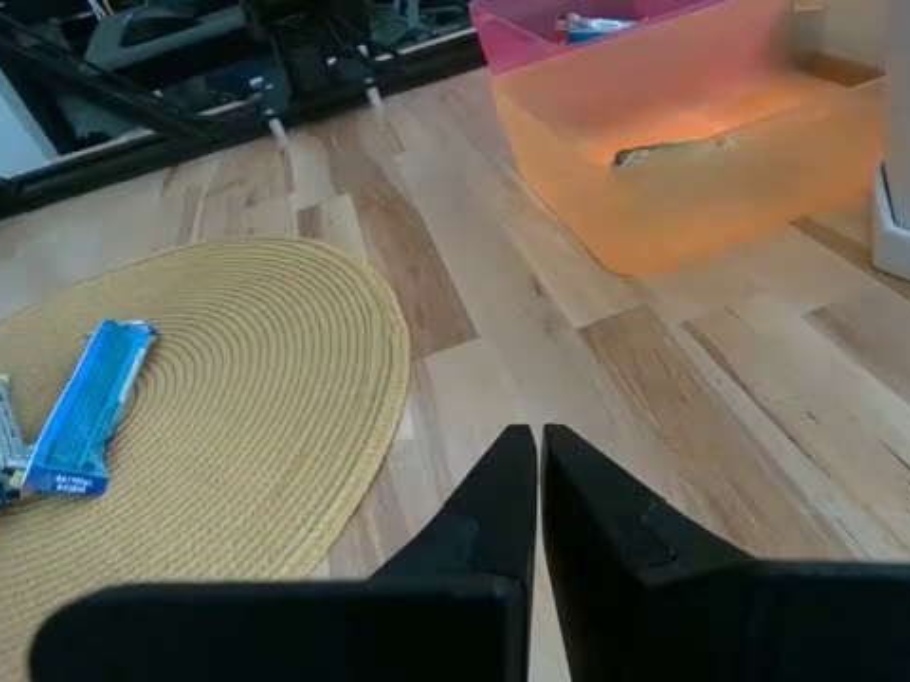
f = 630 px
[request] Work out how far the gripper fingertips are from the orange bin at (687, 88). (in cm) Leave out the unit.
[reply] 43.2
